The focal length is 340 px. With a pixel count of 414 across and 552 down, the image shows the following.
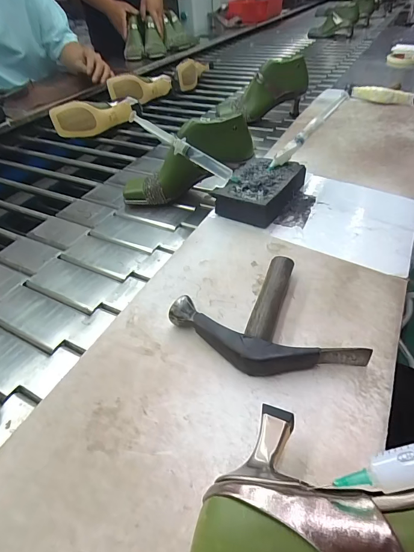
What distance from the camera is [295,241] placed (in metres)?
0.41

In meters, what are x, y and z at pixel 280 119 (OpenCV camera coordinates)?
(0.192, -0.413, 0.890)

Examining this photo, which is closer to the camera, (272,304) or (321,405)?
(321,405)

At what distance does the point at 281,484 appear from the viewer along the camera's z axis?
17.9 cm

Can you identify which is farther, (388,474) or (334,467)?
(334,467)

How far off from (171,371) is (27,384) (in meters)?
0.17

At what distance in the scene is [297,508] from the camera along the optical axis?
170 mm

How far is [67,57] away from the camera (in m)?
1.20

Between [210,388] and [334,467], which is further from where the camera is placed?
[210,388]

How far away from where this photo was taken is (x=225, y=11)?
2.11m

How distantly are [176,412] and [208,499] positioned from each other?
0.09 m

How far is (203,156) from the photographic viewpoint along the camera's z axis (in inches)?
17.86

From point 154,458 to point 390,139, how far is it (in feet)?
2.12

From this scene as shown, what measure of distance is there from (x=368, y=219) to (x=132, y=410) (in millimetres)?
363

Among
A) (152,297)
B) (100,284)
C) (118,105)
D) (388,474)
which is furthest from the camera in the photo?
(118,105)

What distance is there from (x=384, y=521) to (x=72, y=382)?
0.24 m

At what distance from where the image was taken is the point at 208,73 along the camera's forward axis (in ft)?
4.03

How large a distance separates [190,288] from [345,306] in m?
0.16

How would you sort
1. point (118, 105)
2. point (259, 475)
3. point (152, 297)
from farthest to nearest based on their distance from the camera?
point (118, 105)
point (152, 297)
point (259, 475)

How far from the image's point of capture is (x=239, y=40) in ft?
5.98

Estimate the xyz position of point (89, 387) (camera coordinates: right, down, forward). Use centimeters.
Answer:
(-9.8, 9.3, 28.2)

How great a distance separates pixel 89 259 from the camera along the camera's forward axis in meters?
0.50

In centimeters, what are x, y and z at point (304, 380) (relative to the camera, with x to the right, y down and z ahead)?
(8.0, 8.6, 27.8)
